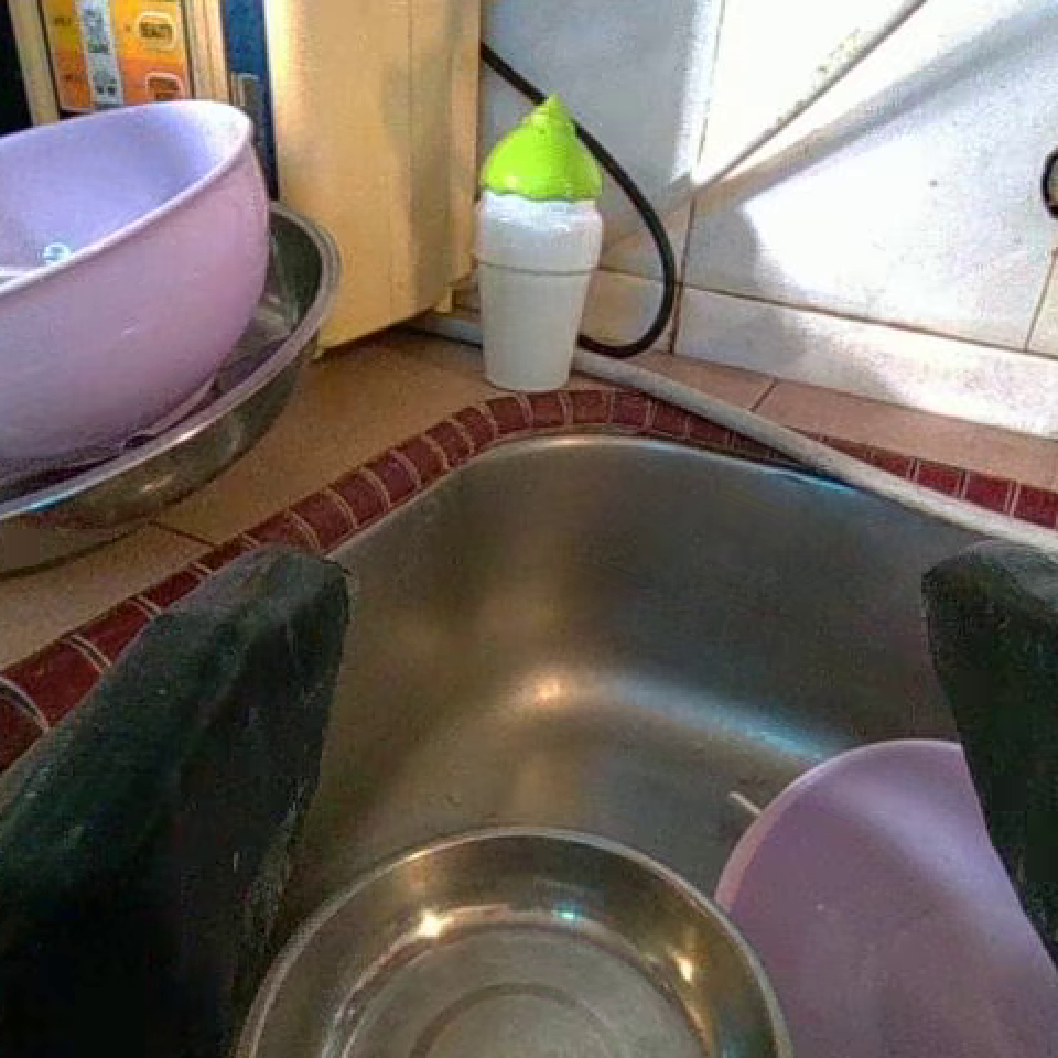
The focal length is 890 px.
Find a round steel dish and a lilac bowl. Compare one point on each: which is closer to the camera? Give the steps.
Round steel dish: at (521, 942), depth ≈ 29.9 cm
Lilac bowl: at (47, 364), depth ≈ 20.1 cm
Depths: 20.1 < 29.9
Closer: lilac bowl
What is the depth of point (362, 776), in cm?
32.4
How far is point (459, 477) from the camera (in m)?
0.347
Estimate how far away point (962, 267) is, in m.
0.388
